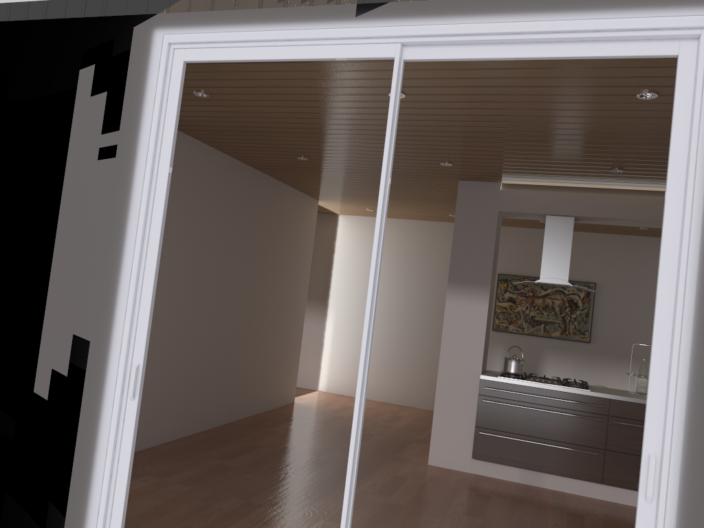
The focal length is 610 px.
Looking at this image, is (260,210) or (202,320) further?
(260,210)

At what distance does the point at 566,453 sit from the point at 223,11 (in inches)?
176

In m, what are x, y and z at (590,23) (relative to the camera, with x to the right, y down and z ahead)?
(0.88, -0.89, 2.25)

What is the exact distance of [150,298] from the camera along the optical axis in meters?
2.79

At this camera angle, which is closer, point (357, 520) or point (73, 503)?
point (73, 503)

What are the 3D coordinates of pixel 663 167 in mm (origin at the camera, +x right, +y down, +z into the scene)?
(2314, -718, 4534)

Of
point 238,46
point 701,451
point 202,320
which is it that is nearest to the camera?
point 701,451

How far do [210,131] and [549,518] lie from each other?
13.3 ft

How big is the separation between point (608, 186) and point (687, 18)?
11.2 ft

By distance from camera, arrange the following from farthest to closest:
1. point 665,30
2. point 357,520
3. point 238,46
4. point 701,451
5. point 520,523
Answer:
1. point 520,523
2. point 357,520
3. point 238,46
4. point 665,30
5. point 701,451

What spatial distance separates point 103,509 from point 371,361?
643 cm

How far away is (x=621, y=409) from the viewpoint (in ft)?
16.9

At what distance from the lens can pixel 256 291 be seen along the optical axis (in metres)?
6.76

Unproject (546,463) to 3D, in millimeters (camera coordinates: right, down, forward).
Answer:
(1696, 1732, 5305)

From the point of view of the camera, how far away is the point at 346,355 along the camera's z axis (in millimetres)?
9131

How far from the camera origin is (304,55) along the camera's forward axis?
2.65m

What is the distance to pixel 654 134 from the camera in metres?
3.80

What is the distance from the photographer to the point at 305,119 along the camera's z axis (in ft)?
14.4

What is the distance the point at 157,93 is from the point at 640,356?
7.11m

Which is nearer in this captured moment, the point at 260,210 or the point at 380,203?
the point at 380,203

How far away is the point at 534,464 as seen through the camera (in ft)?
17.5

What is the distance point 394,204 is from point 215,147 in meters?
2.80

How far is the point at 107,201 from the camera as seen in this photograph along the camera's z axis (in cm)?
288
